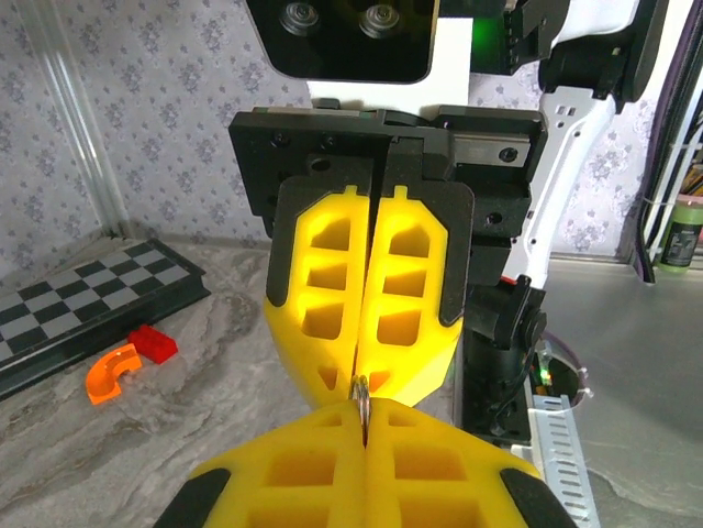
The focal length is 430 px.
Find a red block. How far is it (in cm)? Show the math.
Position in the image: (157, 347)
Edge pixels: (145, 356), (159, 332)
Size in the image = √((159 − 145)² + (356 − 332)²) = 28 px
Actual size ≈ 3.4 cm
Distance = focal length × actual size ÷ size in the image = 430 × 3.4 ÷ 28 = 52.2 cm
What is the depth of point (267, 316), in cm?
11.2
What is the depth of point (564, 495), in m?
0.40
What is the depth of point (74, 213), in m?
0.84
